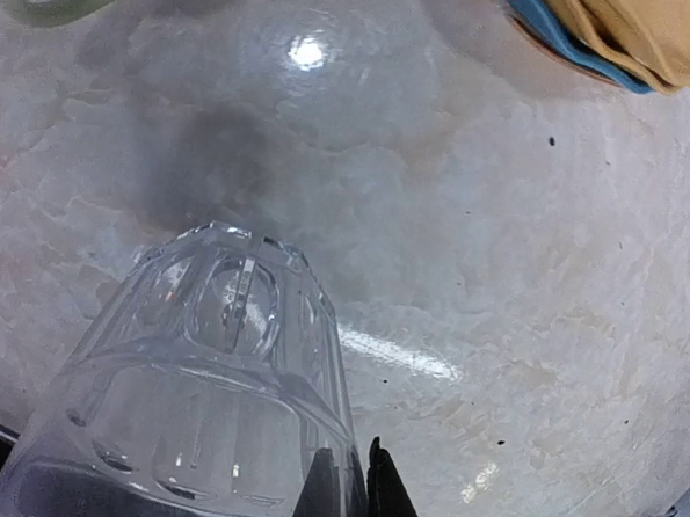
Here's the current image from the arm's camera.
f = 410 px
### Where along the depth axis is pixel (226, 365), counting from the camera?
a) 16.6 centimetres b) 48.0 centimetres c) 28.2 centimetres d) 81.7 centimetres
a

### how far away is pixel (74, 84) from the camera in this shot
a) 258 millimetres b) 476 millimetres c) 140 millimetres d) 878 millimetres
c

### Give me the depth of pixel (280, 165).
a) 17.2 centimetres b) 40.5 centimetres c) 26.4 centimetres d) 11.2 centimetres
a

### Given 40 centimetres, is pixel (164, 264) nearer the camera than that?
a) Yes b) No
a

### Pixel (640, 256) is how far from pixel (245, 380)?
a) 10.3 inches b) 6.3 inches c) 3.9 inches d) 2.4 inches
a

